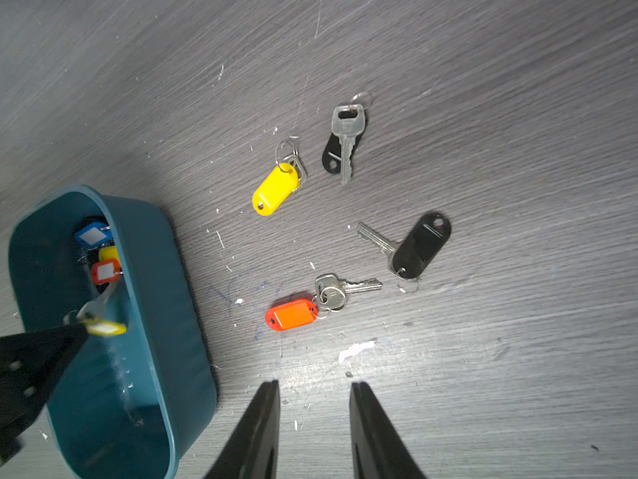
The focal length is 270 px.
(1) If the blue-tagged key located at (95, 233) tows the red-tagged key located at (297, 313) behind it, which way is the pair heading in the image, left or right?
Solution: Left
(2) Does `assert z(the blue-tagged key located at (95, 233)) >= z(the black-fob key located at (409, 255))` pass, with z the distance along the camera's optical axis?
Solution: Yes
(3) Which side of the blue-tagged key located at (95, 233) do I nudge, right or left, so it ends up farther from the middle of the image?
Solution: Right
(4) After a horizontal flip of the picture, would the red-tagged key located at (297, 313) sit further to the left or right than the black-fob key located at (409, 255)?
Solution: Right
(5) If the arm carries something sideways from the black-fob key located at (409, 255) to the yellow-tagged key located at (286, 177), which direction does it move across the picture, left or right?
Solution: Left
